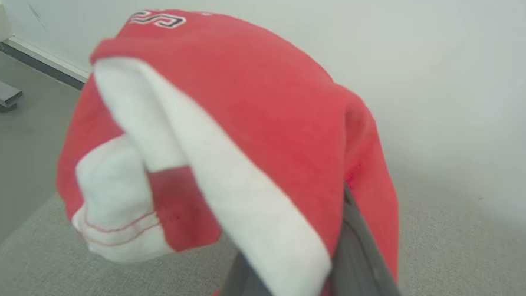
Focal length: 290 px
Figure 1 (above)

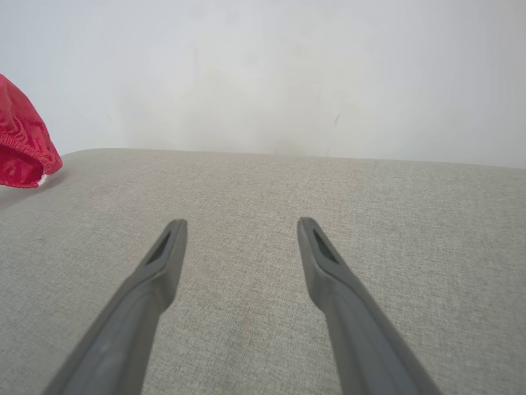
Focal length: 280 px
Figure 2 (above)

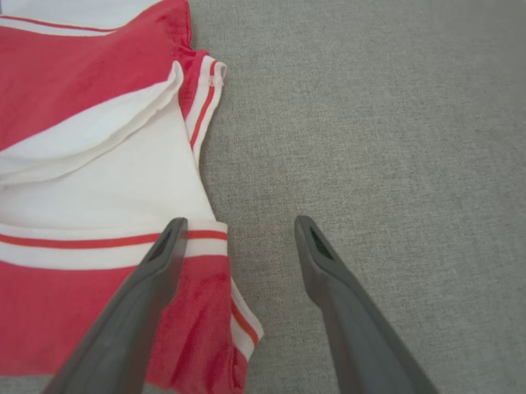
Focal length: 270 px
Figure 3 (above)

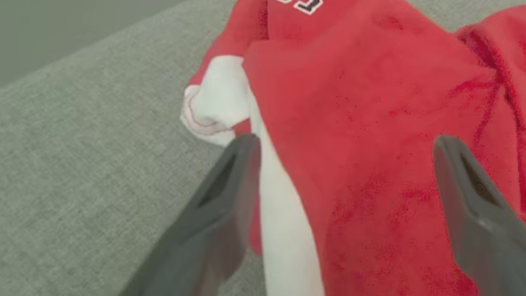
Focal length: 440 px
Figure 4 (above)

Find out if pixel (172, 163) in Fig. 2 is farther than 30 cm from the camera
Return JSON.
{"result": true}
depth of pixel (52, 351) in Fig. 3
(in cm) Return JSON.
{"result_cm": 10.2}
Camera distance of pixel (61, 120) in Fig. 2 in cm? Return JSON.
{"result_cm": 78.5}
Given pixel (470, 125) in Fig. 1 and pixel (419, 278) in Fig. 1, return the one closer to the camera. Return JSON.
{"result": "pixel (419, 278) in Fig. 1"}
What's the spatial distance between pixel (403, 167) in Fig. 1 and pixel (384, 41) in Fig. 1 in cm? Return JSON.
{"result_cm": 24.2}
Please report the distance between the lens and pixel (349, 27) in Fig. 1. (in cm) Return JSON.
{"result_cm": 39.6}
